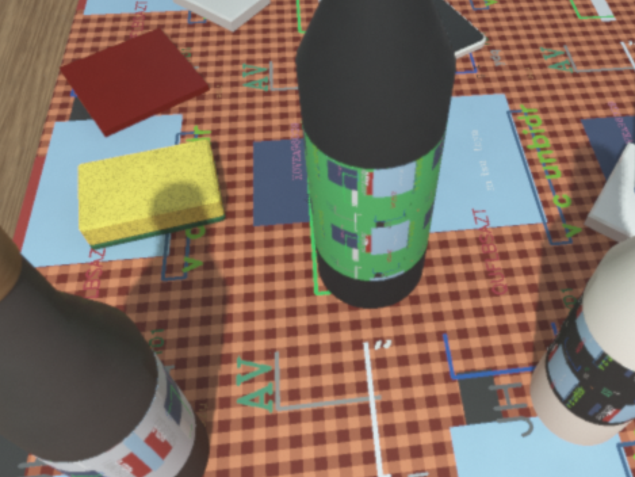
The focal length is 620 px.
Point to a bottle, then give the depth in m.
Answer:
(375, 63), 0.251 m

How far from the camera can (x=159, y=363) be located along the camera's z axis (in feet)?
0.956

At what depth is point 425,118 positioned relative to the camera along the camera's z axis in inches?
10.76

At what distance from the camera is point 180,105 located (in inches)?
21.03

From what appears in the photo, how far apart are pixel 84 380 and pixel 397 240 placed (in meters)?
0.179

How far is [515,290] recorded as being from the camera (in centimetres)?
42.1

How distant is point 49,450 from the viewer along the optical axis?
0.825ft

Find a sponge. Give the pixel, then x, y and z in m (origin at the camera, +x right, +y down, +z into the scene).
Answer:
(148, 194), at (-0.117, -0.032, 0.450)

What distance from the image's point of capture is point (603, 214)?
1.418ft

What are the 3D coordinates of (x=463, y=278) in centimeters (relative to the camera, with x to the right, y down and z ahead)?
(10.3, 2.8, 42.9)

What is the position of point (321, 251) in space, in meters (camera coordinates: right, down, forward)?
(0.003, 0.008, 0.393)

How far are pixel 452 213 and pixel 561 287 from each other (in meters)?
0.095

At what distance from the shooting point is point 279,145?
19.85 inches

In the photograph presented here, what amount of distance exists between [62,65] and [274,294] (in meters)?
0.296

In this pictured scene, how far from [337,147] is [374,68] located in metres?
0.048

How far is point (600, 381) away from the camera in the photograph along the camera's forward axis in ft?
0.960
